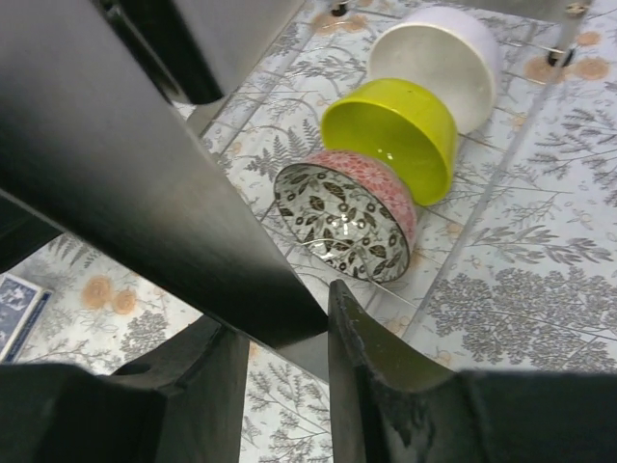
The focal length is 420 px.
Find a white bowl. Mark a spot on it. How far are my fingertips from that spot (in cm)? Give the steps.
Where the fingertips would meet: pixel (285, 287), depth: about 14.9 cm
White bowl: pixel (435, 50), depth: about 31.8 cm
Forward = object depth - fingertip depth = 31.8 - 14.9 = 16.9 cm
Right of the fingertips: about 11.4 cm
Down from the fingertips: about -16.1 cm
Distance = sqrt(forward^2 + right^2 + down^2) = sqrt(16.9^2 + 11.4^2 + (-16.1)^2) = 26.0 cm
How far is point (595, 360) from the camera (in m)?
0.31
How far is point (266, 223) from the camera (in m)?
0.43
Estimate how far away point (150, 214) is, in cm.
6.5
